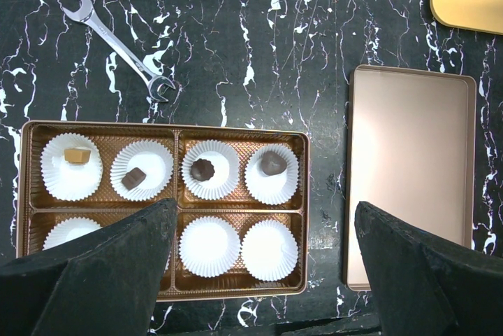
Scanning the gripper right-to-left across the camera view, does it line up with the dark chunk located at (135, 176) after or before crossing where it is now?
after
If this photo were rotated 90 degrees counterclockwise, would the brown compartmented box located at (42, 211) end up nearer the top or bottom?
bottom
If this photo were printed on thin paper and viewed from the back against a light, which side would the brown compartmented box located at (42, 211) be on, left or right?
right
